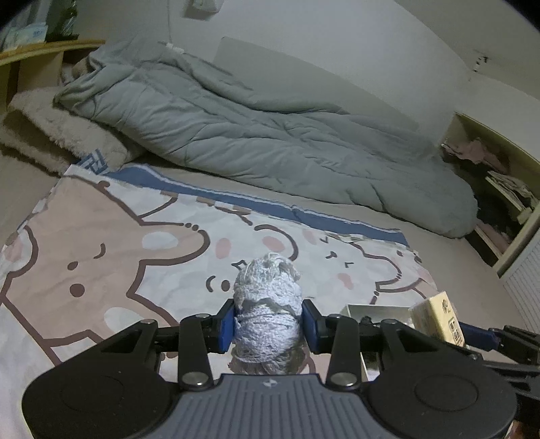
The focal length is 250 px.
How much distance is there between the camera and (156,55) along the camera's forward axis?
0.608m

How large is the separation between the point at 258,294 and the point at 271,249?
14.22 inches

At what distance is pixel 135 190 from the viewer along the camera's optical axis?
0.453 m

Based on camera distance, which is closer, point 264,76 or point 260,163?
point 260,163

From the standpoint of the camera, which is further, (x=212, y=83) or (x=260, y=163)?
(x=212, y=83)

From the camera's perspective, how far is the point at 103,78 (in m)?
0.396

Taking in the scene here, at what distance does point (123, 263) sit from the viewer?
1.164 feet

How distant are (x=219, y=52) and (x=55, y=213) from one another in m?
0.968

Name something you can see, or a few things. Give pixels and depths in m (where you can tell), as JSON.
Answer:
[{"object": "pack", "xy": [439, 317], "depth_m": 0.161}, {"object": "fluffy beige blanket", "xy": [61, 132]}, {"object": "crumpled grey quilt", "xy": [253, 135], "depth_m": 0.715}, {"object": "cartoon-print cloth", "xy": [101, 236], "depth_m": 0.370}]

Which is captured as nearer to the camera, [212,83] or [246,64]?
[212,83]

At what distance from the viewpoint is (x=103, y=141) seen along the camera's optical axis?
0.485 meters

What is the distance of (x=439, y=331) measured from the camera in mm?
157

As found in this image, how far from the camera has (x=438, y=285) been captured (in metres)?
0.646

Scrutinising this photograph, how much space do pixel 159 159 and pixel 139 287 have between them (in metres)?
0.464

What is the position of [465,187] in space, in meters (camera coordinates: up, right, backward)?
(0.306, 1.009, -0.982)

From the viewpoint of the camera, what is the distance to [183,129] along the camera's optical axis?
57.4 centimetres

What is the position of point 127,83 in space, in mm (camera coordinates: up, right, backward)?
(415, -361, -465)

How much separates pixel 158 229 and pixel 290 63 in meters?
0.993
